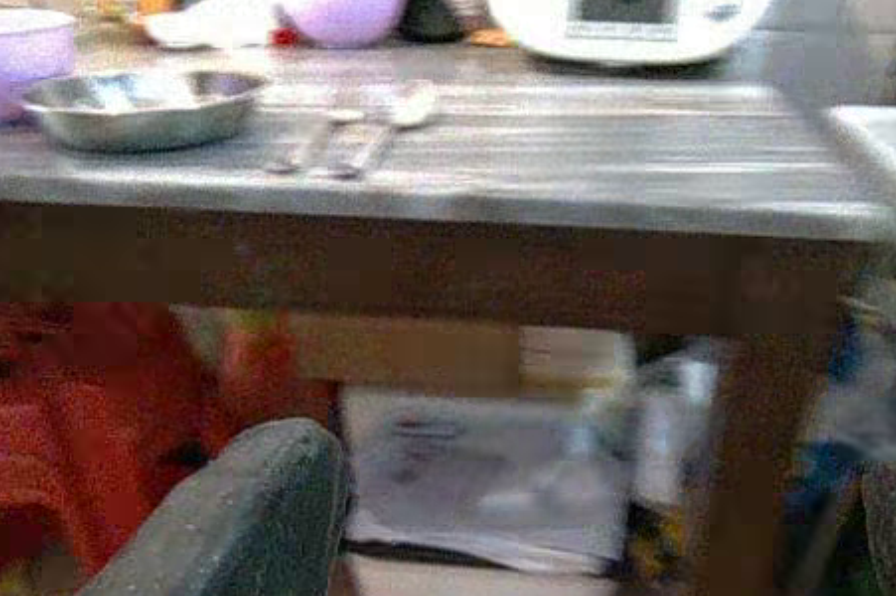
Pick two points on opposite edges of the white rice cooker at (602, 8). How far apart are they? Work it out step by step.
Physical span ~ 25.7 cm
Endpoints: (491, 8), (765, 8)
Span in the image = 765 - 491 = 274 px
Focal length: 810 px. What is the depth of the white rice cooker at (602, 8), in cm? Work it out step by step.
Distance from the camera = focal length * physical span / span in the image = 810 * 25.7 / 274 = 76.0 cm
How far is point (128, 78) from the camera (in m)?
0.58
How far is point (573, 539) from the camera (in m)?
0.89
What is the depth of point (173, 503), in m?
0.08
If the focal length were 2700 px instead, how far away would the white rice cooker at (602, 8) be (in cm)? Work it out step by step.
Distance from the camera = focal length * physical span / span in the image = 2700 * 25.7 / 274 = 253.2 cm
